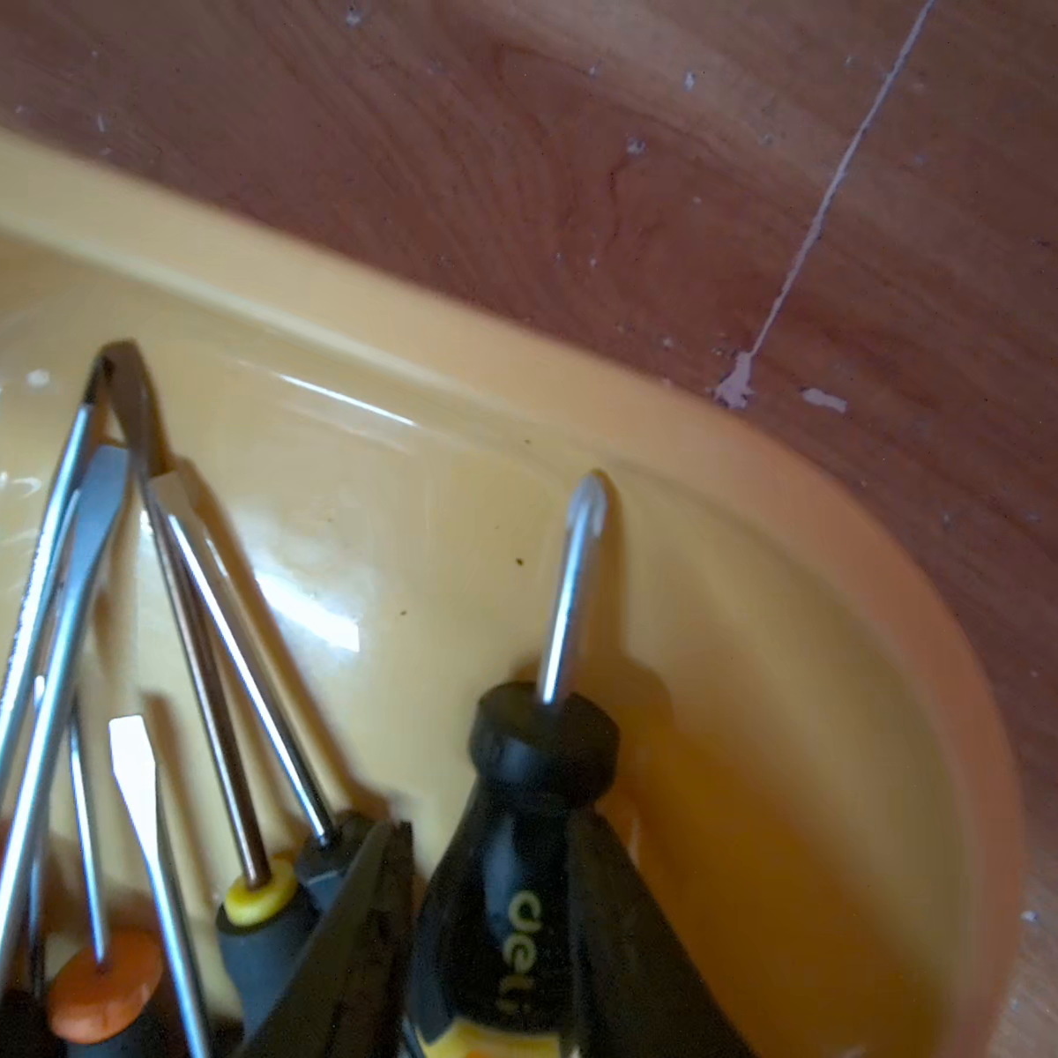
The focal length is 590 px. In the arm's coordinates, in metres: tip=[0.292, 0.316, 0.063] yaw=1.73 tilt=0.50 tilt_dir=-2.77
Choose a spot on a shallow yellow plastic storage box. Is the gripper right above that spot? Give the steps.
Shallow yellow plastic storage box: pixel (346, 482)
Going straight down, the gripper lands at: (495, 857)
Error right in the image ~ -0.030 m
Error up in the image ~ 0.057 m
Image right, in the arm's axes = (cos(yaw), sin(yaw)) = (cos(1.73), sin(1.73)) = (-0.159, 0.987)
Image up, in the arm's axes = (-sin(yaw), cos(yaw)) = (-0.987, -0.159)
Move = error right * image right + error up * image up = -0.030 * (-0.159, 0.987) + 0.057 * (-0.987, -0.159) = (-0.051, -0.039) m
Goal = tip + move = (0.292, 0.316) + (-0.051, -0.039) = (0.241, 0.277) m
Length of the move = sqrt((-0.051)**2 + (-0.039)**2) = 0.064 m
Lined up (within 0.02 m)? 0.064 >= 0.02, so no
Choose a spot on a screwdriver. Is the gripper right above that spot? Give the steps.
Screwdriver: pixel (493, 960)
Going straight down, the gripper lands at: (495, 857)
Error right in the image ~ 0.000 m
Error up in the image ~ -0.013 m
Image right, in the arm's axes = (cos(yaw), sin(yaw)) = (cos(1.73), sin(1.73)) = (-0.159, 0.987)
Image up, in the arm's axes = (-sin(yaw), cos(yaw)) = (-0.987, -0.159)
Move = error right * image right + error up * image up = 0.000 * (-0.159, 0.987) + (-0.013) * (-0.987, -0.159) = (0.013, 0.002) m
Goal = tip + move = (0.292, 0.316) + (0.013, 0.002) = (0.305, 0.318) m
Length of the move = sqrt(0.013**2 + 0.002**2) = 0.013 m
Lined up (within 0.02 m)? 0.013 < 0.02, so yes
